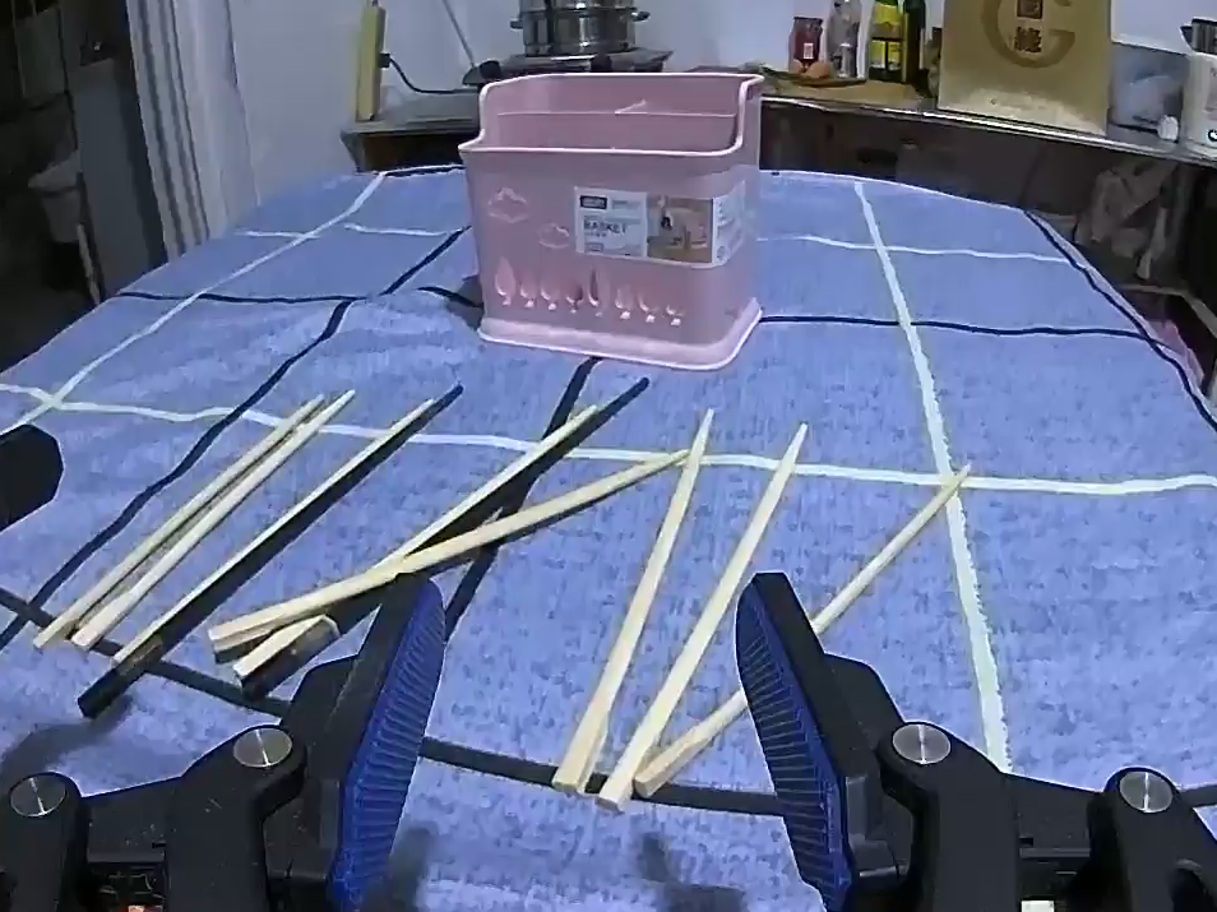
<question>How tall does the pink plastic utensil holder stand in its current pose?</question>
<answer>12.1 cm</answer>
